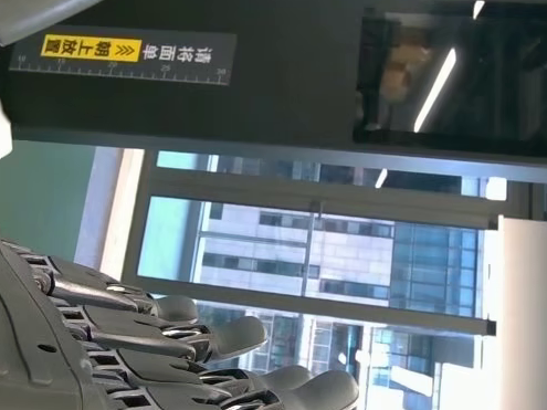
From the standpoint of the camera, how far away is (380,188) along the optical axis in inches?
94.27

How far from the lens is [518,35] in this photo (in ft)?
1.329

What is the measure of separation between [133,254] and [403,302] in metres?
1.340

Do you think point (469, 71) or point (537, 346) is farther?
point (537, 346)

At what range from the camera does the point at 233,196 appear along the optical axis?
2433mm

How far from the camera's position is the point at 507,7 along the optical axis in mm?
412

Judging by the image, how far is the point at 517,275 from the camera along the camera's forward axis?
7.099ft

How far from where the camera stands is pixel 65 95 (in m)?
0.414

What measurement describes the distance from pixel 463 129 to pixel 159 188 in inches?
85.58

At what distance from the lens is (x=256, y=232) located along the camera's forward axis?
7.875ft

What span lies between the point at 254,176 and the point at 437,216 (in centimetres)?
91.3

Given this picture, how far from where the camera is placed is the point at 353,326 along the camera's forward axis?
2.257 metres

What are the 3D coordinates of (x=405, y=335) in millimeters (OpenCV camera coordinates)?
(611, 611, 2232)

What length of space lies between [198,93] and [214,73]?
22mm

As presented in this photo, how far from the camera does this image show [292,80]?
15.97 inches

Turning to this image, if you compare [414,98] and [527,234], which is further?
[527,234]

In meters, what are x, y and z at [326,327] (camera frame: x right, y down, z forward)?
(0.249, 0.585, 2.262)

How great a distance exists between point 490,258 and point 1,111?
2.269m

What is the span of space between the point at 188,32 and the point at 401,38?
18.2 cm

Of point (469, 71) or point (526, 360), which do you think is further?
point (526, 360)

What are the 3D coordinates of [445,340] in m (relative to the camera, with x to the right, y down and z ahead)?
(0.792, 0.629, 2.210)
